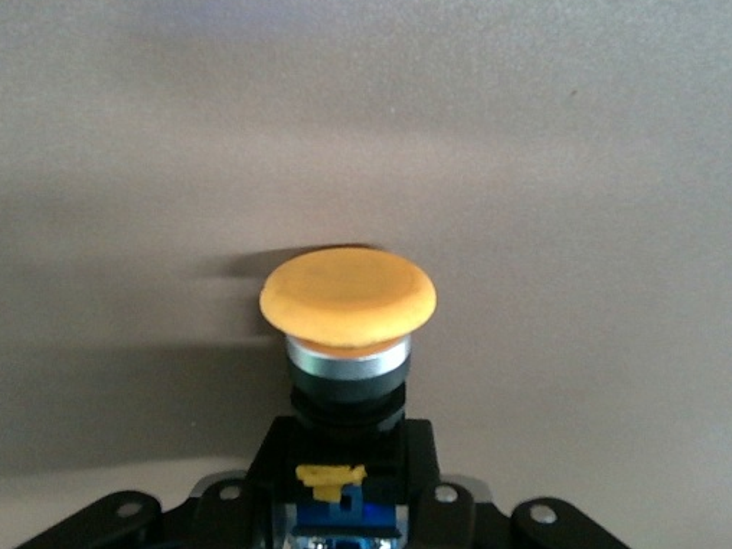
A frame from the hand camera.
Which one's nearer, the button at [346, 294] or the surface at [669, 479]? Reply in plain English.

That would be the button at [346, 294].

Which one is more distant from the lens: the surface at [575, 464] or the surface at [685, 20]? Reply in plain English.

The surface at [575, 464] is farther.

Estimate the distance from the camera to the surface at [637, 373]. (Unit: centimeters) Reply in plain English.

18.5 centimeters from the camera.

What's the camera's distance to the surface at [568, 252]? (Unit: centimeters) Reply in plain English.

Roughly 15.6 centimeters.

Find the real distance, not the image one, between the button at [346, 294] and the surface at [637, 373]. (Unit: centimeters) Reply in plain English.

roughly 11.8 centimeters

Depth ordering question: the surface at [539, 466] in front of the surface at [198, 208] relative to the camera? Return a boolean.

False

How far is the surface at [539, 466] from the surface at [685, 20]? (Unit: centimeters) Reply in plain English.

I'd say 14.6 centimeters.

